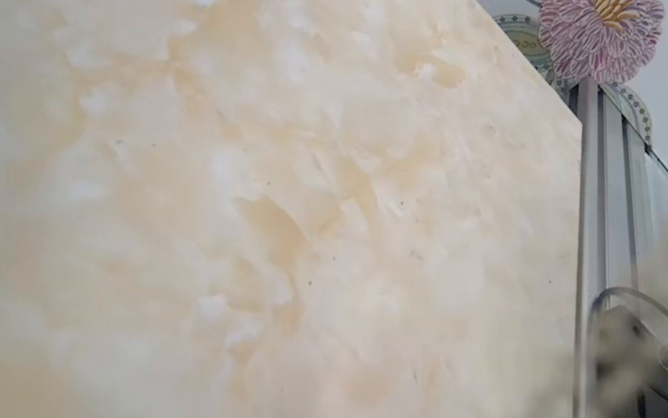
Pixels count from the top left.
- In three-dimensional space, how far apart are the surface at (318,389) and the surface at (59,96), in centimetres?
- 8.4 cm
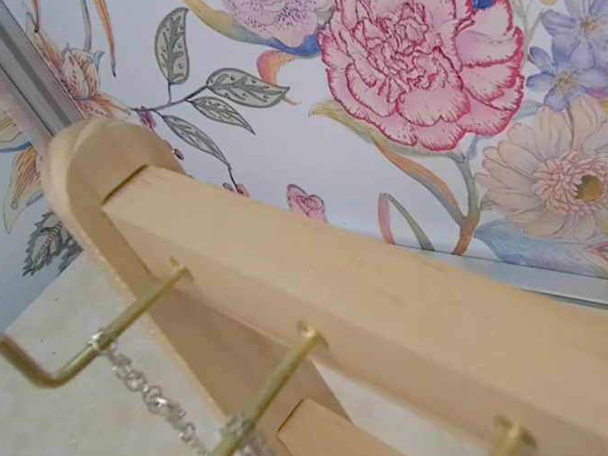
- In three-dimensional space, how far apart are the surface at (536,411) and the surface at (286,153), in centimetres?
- 48.4 cm
